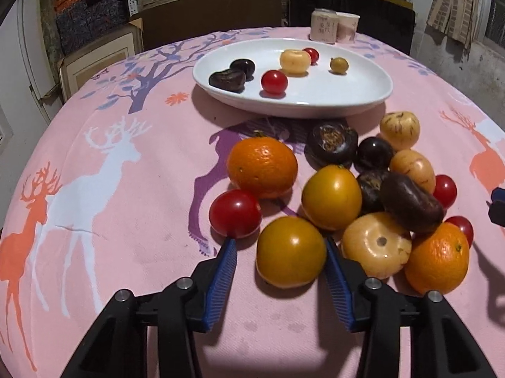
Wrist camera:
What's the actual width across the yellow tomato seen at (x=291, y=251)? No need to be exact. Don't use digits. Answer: four centimetres
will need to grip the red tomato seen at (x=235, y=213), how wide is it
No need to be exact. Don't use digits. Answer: three centimetres
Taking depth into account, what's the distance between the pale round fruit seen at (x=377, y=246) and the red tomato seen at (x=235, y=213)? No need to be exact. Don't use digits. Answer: eight centimetres
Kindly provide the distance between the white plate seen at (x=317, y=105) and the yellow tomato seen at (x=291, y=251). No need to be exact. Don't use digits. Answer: twelve centimetres
